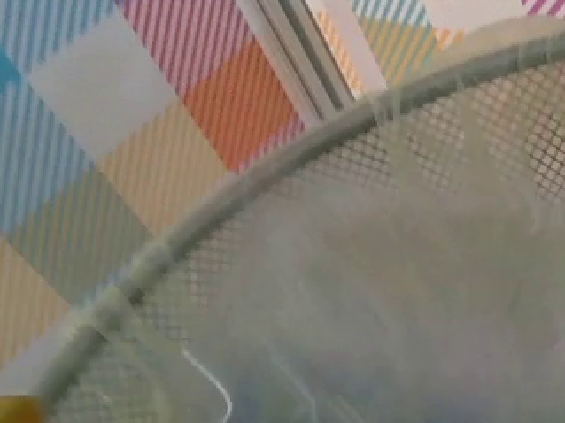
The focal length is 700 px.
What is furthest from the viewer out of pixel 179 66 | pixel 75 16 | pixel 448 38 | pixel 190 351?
pixel 179 66

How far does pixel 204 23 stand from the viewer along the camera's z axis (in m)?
0.581

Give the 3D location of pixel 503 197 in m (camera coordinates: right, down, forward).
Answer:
(0.070, -0.004, 0.214)

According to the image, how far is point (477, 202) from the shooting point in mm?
216

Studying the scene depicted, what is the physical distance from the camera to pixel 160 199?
24.12 inches

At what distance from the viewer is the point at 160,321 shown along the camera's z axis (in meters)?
0.201

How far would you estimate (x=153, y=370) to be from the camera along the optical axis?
0.198m

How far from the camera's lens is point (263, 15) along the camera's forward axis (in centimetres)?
59.4

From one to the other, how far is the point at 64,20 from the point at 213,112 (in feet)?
0.480

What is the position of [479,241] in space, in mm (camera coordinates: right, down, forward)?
(64, 10, 221)

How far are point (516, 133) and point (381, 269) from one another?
6.0 centimetres

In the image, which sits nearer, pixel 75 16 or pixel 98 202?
pixel 75 16

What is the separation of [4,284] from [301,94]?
298mm

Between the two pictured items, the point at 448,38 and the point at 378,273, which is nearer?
the point at 378,273

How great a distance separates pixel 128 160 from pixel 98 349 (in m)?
0.408

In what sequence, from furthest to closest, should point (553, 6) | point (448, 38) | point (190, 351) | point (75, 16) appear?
point (75, 16) > point (448, 38) > point (553, 6) > point (190, 351)

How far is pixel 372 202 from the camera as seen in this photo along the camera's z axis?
0.215 meters

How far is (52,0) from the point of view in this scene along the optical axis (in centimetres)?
51.2

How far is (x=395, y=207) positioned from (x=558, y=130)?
0.054m

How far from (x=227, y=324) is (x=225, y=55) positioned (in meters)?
0.426

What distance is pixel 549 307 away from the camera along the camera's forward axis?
8.80 inches

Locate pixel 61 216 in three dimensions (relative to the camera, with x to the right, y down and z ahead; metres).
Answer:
(-0.174, 0.003, 0.569)

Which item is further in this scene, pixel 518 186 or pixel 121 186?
pixel 121 186
